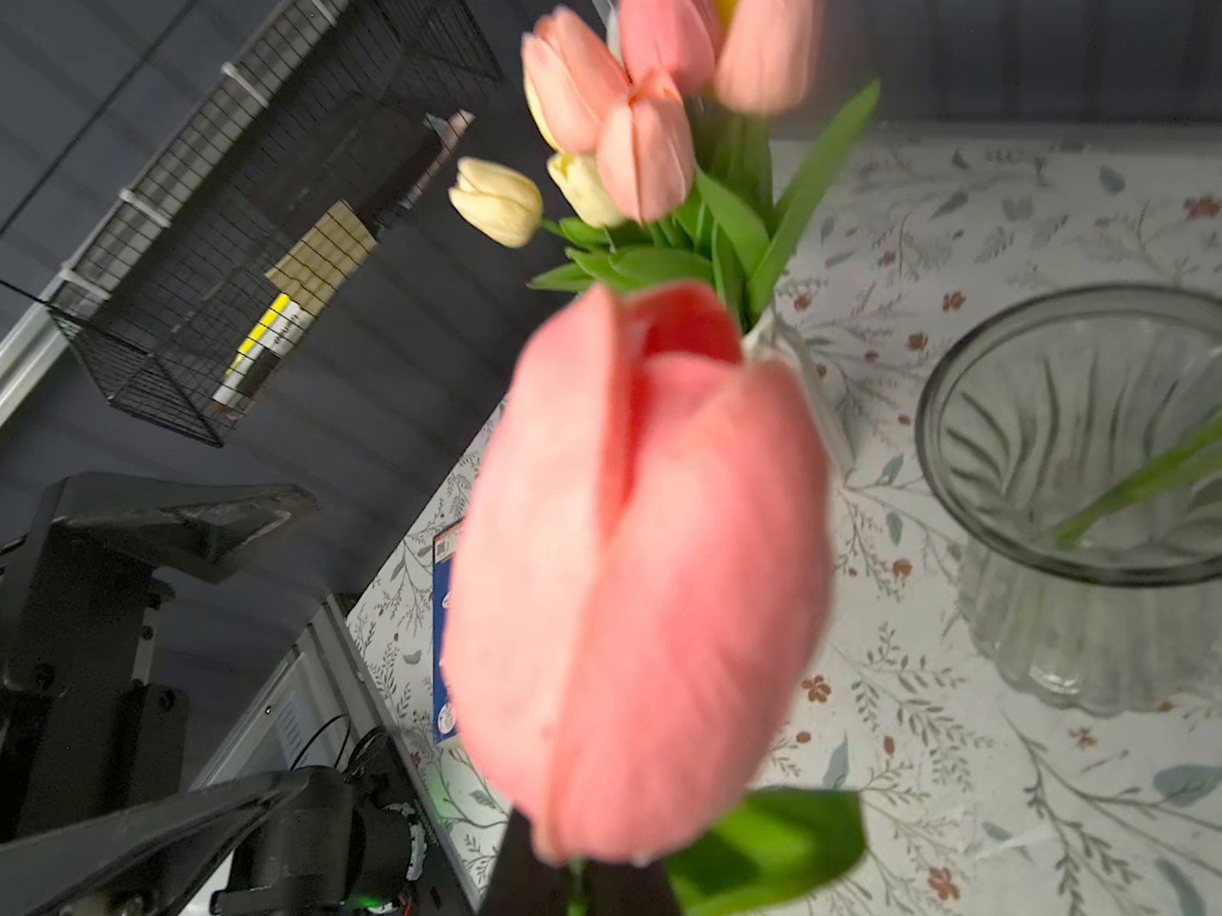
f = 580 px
Can you tell me if the coral tulip at (574, 76) is right or left of the coral-pink tulip at (769, 54) in this shot?
left
Is the width of the coral tulip at (574, 76) smaller than 1 cm?
No
